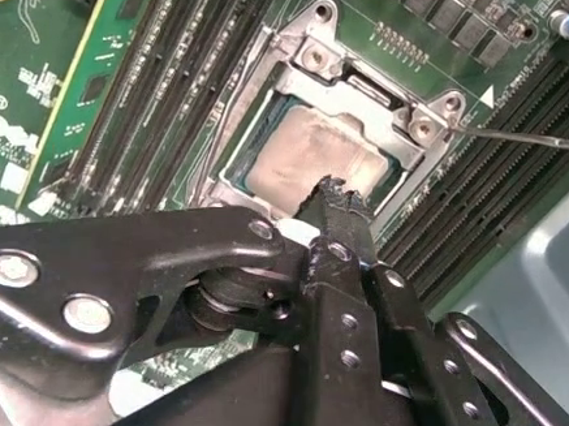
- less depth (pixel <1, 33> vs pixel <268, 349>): pixel <268, 349>
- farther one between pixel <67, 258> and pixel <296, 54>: pixel <296, 54>
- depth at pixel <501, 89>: 7.2 inches
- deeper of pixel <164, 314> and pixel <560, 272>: pixel <560, 272>
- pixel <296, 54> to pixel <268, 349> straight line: 4.7 inches
